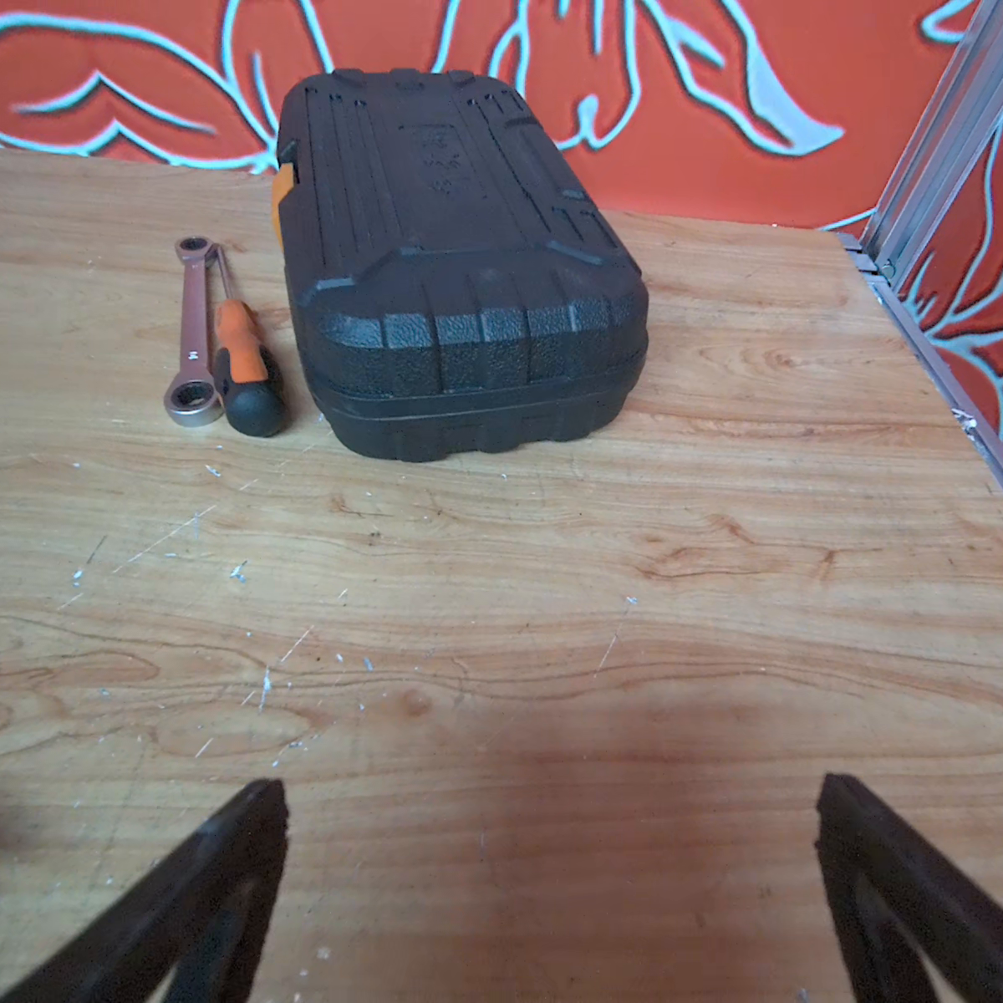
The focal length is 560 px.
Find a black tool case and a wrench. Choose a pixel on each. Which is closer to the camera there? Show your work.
Black tool case: pixel (460, 269), depth ≈ 21.4 cm
Wrench: pixel (193, 405), depth ≈ 24.2 cm
Depths: 21.4 < 24.2
Answer: black tool case
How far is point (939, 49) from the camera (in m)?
0.381
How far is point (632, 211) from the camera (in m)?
0.438
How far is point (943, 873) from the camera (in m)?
0.068
